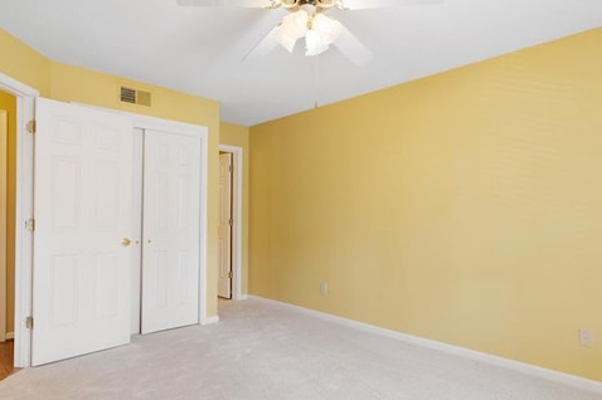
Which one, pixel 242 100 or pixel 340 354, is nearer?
pixel 340 354

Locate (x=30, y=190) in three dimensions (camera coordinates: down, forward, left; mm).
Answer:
(-73, 2929, 2157)

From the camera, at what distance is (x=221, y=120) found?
5260 millimetres

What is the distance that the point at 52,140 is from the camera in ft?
9.75

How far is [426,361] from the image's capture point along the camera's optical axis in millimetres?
3141

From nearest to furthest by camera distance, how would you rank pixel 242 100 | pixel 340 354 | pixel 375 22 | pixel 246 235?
pixel 375 22
pixel 340 354
pixel 242 100
pixel 246 235

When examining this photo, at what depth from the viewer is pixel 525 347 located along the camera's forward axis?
2.97 meters

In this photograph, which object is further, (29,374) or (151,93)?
(151,93)

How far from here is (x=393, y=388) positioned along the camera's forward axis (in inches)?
102

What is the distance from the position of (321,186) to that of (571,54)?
2530mm

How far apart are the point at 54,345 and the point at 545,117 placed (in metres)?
4.18

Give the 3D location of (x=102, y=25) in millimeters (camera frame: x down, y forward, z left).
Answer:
(-1197, 2632, 1372)

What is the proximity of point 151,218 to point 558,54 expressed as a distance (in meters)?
3.72

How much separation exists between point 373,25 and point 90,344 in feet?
11.0

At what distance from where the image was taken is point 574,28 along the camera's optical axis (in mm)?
2806

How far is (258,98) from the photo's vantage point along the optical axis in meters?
4.28

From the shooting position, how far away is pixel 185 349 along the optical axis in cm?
327

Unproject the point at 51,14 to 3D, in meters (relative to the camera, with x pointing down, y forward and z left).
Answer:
(-1.21, 2.48, 1.64)

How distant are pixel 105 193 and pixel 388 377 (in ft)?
9.12

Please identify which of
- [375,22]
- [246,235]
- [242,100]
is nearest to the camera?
[375,22]

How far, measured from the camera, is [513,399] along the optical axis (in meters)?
2.49

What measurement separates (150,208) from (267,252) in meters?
1.88

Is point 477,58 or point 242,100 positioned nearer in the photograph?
point 477,58
